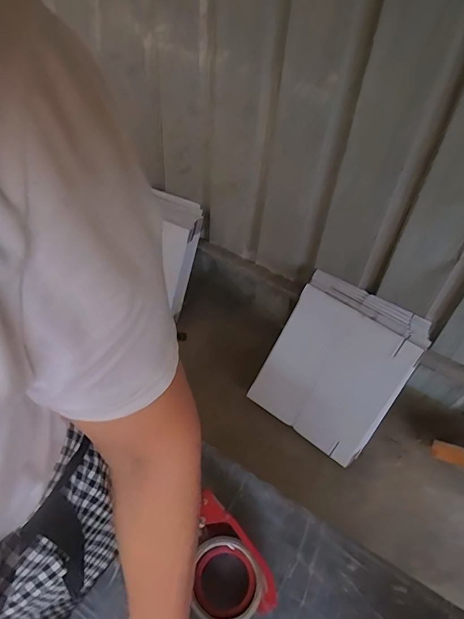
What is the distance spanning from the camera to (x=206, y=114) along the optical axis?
1372mm

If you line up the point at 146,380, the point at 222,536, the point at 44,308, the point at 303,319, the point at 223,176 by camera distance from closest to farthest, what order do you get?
the point at 44,308 → the point at 146,380 → the point at 222,536 → the point at 303,319 → the point at 223,176

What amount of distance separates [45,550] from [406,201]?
1.18 m

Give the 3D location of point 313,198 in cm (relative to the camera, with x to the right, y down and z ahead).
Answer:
(25.8, -35.2, 132.8)

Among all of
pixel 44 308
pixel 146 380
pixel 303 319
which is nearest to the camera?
pixel 44 308

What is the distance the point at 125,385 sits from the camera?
21.8 centimetres

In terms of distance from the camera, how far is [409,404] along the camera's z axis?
1363 mm

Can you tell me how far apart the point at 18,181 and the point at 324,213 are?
4.232 ft

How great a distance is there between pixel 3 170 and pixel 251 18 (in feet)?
4.14

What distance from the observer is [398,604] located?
20.19 inches

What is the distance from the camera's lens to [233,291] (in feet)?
5.25

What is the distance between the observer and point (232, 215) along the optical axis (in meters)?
1.47

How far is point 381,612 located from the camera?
19.97 inches

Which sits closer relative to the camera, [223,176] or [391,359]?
[391,359]

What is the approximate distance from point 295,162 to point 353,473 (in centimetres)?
96.8

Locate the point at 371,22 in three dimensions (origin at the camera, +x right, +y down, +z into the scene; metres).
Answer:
(0.336, -0.691, 1.004)

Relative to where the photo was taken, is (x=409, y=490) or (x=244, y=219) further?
(x=244, y=219)

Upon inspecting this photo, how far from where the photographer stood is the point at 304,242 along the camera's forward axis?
1.39 m

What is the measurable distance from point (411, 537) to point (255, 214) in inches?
42.96

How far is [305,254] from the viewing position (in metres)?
1.40

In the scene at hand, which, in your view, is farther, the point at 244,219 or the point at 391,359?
the point at 244,219

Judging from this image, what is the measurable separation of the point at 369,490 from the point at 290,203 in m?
0.92

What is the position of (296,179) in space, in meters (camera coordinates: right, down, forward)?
(0.201, -0.409, 1.308)
